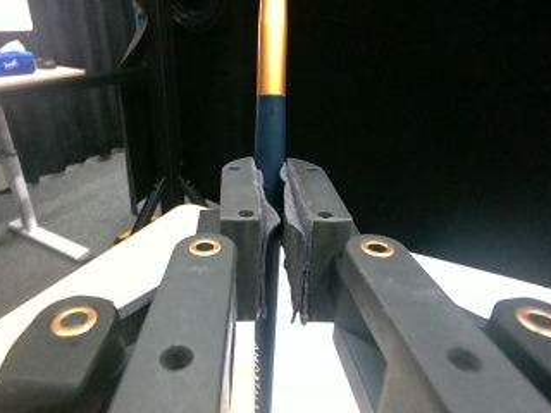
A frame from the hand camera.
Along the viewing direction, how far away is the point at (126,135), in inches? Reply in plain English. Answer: The distance from the camera to the point at (126,135) is 53.7 inches.
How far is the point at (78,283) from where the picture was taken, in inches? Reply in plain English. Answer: The distance from the camera to the point at (78,283) is 16.3 inches.
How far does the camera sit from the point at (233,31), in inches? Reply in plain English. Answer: The point at (233,31) has a depth from the camera of 44.7 inches.
